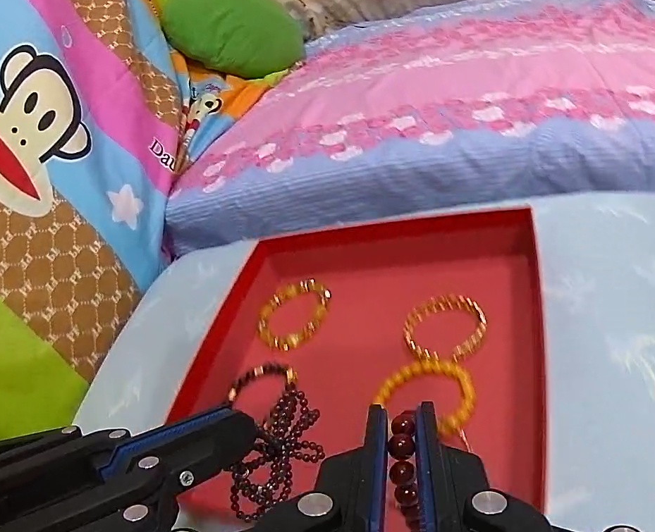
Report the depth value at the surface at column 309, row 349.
0.340m
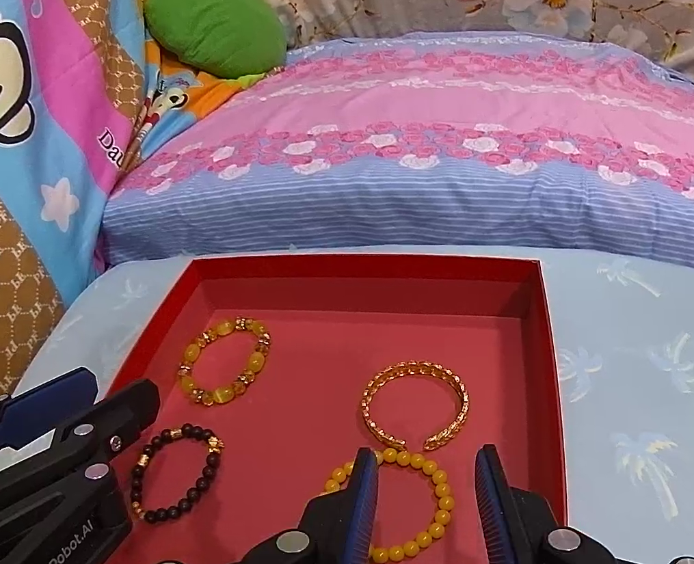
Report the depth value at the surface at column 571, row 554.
0.057m
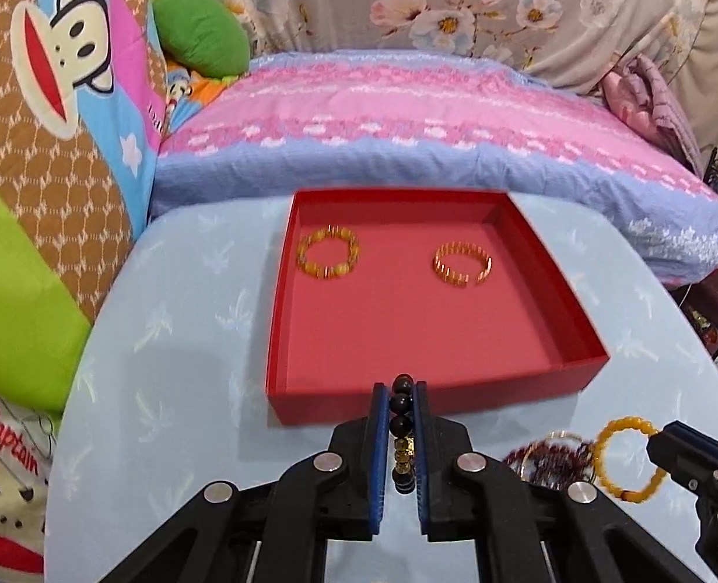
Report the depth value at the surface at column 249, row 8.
0.823m
